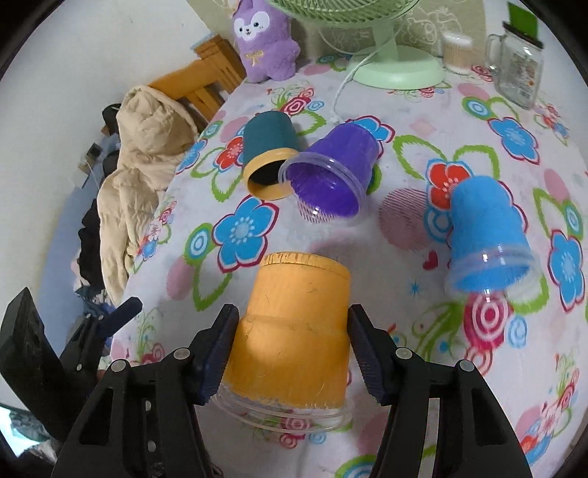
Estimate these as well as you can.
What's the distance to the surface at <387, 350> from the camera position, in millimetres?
approximately 77 mm
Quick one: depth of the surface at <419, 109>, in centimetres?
approximately 22.0 cm
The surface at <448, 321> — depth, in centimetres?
approximately 14.3 cm
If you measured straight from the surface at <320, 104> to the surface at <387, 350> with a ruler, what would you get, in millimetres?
approximately 334 mm
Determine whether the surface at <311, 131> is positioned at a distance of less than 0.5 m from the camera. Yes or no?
yes
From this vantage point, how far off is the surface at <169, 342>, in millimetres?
approximately 241 mm
